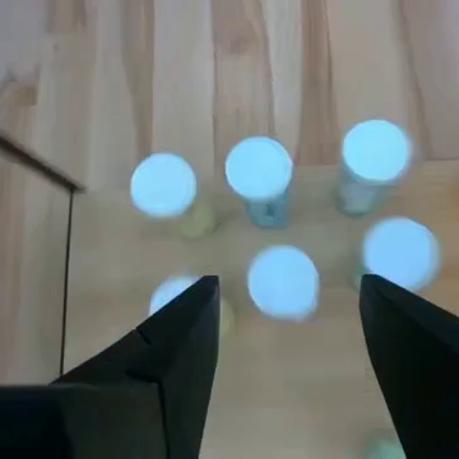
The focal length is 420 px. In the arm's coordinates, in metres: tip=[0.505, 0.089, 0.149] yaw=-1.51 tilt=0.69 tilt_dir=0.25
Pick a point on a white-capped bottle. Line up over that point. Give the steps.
White-capped bottle: at (282, 281)
Going straight down, the gripper lands at: (306, 315)
Offset right in the image ~ -0.008 m
Offset up in the image ~ 0.013 m
Image right, in the arm's axes = (cos(yaw), sin(yaw)) = (cos(-1.51), sin(-1.51)) = (0.061, -0.998)
Image up, in the arm's axes = (-sin(yaw), cos(yaw)) = (0.998, 0.061)
Move = offset right * image right + offset up * image up = -0.008 * (0.061, -0.998) + 0.013 * (0.998, 0.061) = (0.012, 0.009) m
New position = tip + move = (0.505, 0.089) + (0.012, 0.009) = (0.517, 0.098) m
Length of the move = sqrt(0.012**2 + 0.009**2) = 0.015 m
Lined up already (within 0.02 m)? 0.015 < 0.02, so yes
